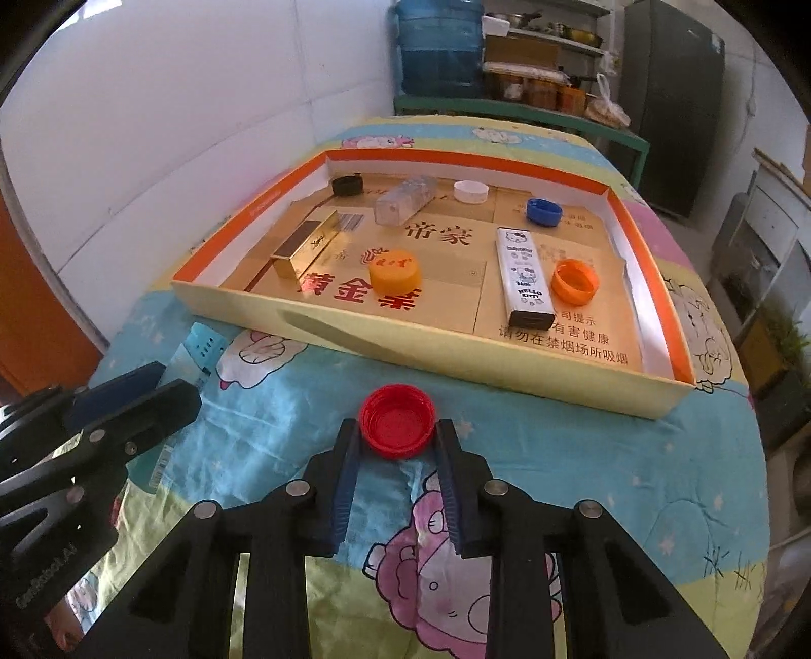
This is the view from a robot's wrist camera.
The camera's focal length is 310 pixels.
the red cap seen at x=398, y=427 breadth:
3.1 centimetres
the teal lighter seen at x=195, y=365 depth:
11.5 centimetres
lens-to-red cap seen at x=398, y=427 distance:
12.6 centimetres
